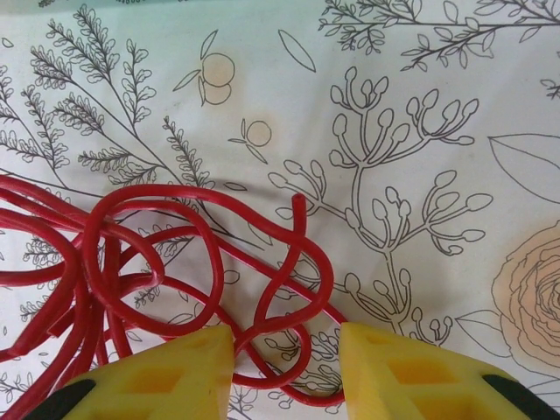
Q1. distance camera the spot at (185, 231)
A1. Roughly 9.9 centimeters from the viewpoint.

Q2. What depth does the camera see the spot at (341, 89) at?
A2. I'd say 8.6 centimeters.

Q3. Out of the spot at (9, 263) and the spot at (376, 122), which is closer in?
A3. Looks like the spot at (376, 122).

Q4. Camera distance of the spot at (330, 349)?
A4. I'd say 9.6 centimeters.

